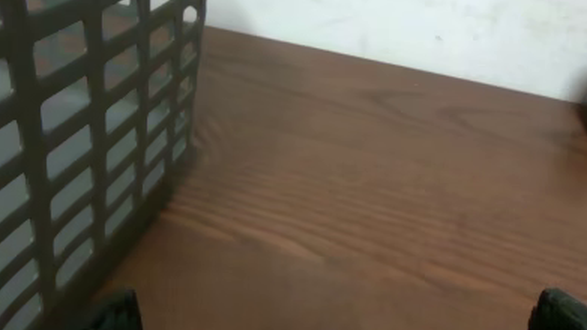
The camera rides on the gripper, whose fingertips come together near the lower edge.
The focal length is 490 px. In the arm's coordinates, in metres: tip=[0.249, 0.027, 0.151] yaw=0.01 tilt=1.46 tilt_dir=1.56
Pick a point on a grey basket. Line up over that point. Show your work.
Grey basket: pixel (53, 87)
Spot straight below the gripper: below the image
Gap right in the image ≈ -0.097 m
Gap up in the image ≈ 0.091 m
Image right, in the arm's axes = (cos(yaw), sin(yaw)) = (cos(0.01), sin(0.01)) = (1.000, 0.010)
Image up, in the arm's axes = (-sin(yaw), cos(yaw)) = (-0.010, 1.000)
Move = gap right * image right + gap up * image up = -0.097 * (1.000, 0.010) + 0.091 * (-0.010, 1.000) = (-0.098, 0.090) m
New position = tip + move = (0.249, 0.027) + (-0.098, 0.090) = (0.151, 0.117) m
Distance to move = sqrt((-0.098)^2 + 0.090^2) = 0.133 m
Lined up already (within 0.02 m)? 0.133 >= 0.02, so no
